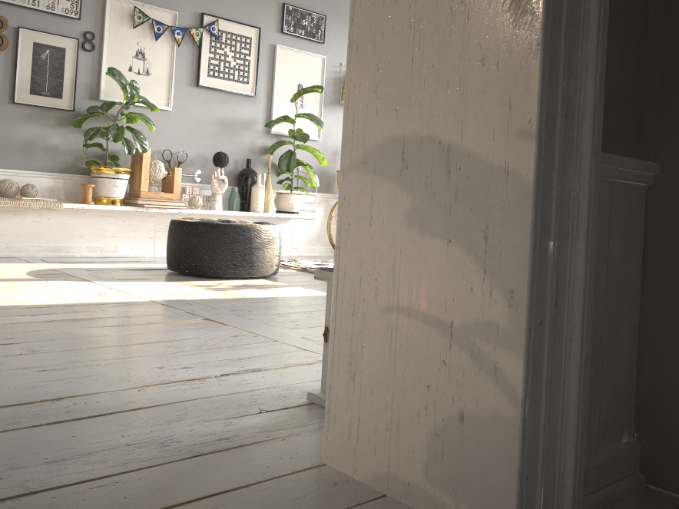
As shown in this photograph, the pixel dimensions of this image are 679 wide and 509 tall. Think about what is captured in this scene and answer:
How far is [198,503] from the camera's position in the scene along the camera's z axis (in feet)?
3.65

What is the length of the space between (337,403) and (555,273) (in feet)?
1.60

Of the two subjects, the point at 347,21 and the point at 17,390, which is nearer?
the point at 17,390

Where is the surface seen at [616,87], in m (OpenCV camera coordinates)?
(0.49, -0.30, 1.19)

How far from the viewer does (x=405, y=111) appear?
1146mm

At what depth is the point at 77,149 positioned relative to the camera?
490 cm

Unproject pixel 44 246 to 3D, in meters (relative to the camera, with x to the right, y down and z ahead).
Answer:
(-2.08, -0.06, 4.81)

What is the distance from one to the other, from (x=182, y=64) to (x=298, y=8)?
1324mm

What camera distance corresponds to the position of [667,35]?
4.08ft

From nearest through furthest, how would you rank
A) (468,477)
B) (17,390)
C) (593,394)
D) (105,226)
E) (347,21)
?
(468,477) < (593,394) < (17,390) < (105,226) < (347,21)

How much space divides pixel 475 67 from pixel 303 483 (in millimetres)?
755

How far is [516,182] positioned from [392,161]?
257 mm

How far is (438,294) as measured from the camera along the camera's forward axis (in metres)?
1.09

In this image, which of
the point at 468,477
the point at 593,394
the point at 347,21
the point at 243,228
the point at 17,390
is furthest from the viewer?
the point at 347,21

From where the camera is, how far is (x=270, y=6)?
19.3ft

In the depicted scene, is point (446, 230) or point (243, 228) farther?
point (243, 228)

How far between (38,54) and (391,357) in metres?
4.37

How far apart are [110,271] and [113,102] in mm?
1252

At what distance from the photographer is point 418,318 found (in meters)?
1.13

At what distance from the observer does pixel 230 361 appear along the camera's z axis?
2056mm

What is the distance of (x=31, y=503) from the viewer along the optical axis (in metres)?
1.07

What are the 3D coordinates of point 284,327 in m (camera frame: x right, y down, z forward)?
(-0.21, 0.28, 2.66)

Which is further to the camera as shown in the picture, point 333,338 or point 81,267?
point 81,267
